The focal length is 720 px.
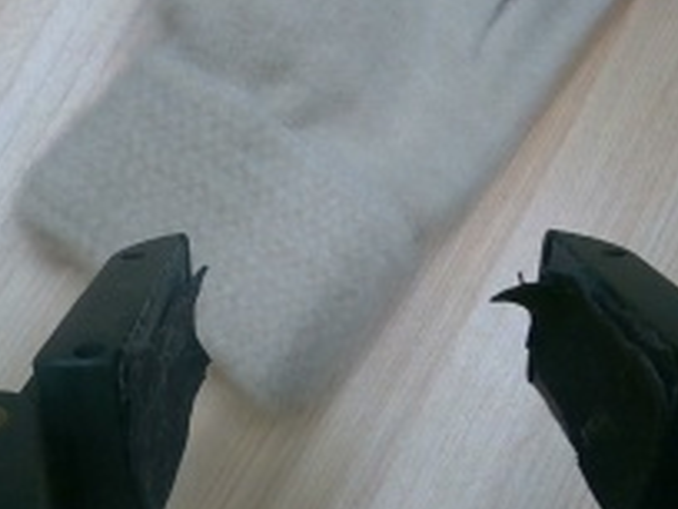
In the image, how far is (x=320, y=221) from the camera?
153 mm

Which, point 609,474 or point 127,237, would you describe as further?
point 127,237

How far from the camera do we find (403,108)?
0.17 m

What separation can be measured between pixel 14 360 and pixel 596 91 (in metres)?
0.16

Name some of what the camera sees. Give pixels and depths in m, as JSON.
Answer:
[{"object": "pale knit glove", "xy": [330, 104], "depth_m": 0.162}]

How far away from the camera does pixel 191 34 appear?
0.495 feet

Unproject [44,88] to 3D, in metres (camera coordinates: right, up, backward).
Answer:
(-0.068, 0.038, -0.166)

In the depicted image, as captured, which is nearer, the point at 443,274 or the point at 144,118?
the point at 144,118

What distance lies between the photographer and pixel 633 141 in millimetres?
194

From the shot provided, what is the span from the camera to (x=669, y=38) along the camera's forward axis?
20.6cm

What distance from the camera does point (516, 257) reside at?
178mm

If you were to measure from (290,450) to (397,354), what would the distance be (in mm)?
33

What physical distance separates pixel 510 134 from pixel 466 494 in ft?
0.29

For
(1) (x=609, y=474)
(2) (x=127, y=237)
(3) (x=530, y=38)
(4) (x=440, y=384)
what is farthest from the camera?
(3) (x=530, y=38)

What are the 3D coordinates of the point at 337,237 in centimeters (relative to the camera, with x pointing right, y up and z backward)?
(0.0, 0.3, -15.3)

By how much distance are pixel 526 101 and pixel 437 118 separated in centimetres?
2.6

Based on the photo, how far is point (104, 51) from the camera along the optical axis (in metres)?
0.17

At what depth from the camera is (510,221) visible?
0.18m
